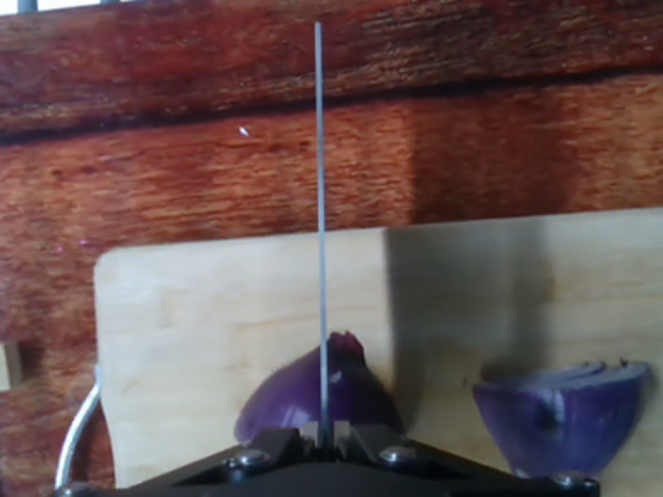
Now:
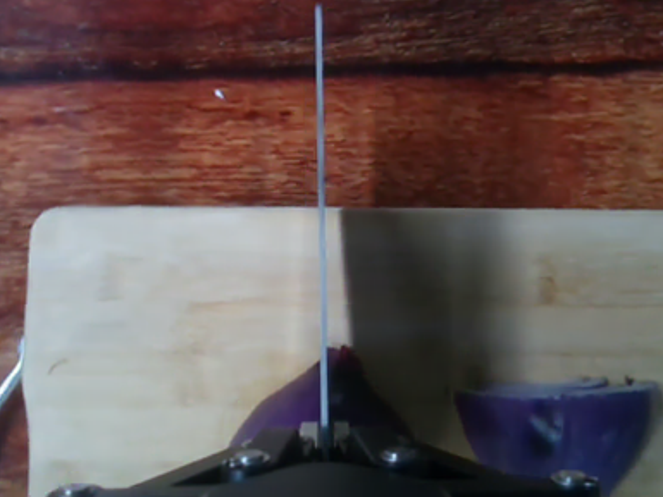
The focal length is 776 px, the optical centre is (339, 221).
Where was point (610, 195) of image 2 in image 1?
[602, 193]
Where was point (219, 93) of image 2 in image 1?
[244, 130]
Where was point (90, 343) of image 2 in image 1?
[155, 364]
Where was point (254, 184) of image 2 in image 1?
[282, 210]
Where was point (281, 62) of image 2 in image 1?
[296, 97]
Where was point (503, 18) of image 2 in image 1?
[496, 36]
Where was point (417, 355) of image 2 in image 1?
[437, 354]
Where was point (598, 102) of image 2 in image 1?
[588, 108]
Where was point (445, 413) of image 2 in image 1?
[464, 402]
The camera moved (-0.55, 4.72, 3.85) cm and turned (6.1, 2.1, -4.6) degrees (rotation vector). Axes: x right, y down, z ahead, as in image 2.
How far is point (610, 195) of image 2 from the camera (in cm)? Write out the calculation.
Same point in image 1: (602, 193)
Lens distortion: small
With the camera's turn undone = (602, 193) rotated by (-6.1, -2.1, 4.6) degrees = (570, 295)
Shift in y = 295 - 195 = 100 px
Pixels from centre = 295 - 221 = 74 px
Depth = (focal length · move down - pixels from centre · move ahead) / shift = (776 · 4.72 - 74 · 3.85) / 100 = (3662.72 - 284.9) / 100 = 3377.82 / 100 = 33.8 cm
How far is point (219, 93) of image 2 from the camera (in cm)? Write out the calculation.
Same point in image 1: (244, 130)
Lens distortion: small
With the camera's turn undone = (244, 130) rotated by (-6.1, -2.1, 4.6) degrees = (220, 204)
Shift in y = 204 - 93 = 111 px
Pixels from centre = 204 - 221 = -17 px
Depth = (focal length · move down - pixels from centre · move ahead) / shift = (776 · 4.72 - (-17) · 3.85) / 111 = (3662.72 - (-65.45)) / 111 = 3728.17 / 111 = 33.6 cm
